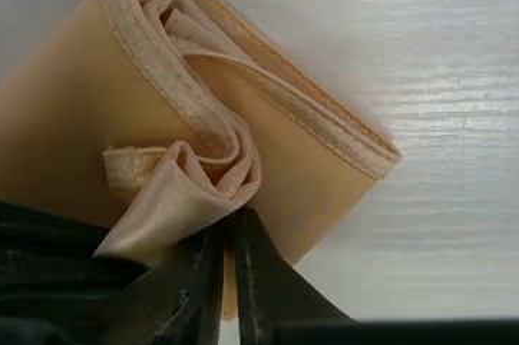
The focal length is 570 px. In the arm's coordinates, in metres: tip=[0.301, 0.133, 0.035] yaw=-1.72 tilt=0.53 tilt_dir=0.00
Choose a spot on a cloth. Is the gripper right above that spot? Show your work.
Cloth: pixel (158, 116)
Where the gripper would land: (234, 206)
Error right in the picture ≈ -0.012 m
Error up in the picture ≈ 0.034 m
Picture right, in the arm's axes = (cos(yaw), sin(yaw)) = (cos(-1.72), sin(-1.72)) = (-0.149, -0.989)
Picture up, in the arm's axes = (-sin(yaw), cos(yaw)) = (0.989, -0.149)
Move = error right × picture right + error up × picture up = -0.012 × (-0.149, -0.989) + 0.034 × (0.989, -0.149) = (0.035, 0.007) m
Target = tip + move = (0.301, 0.133) + (0.035, 0.007) = (0.336, 0.140) m
Length of the move = √(0.035² + 0.007²) = 0.036 m
Lined up (within 0.02 m)? 0.036 ≥ 0.02, so no
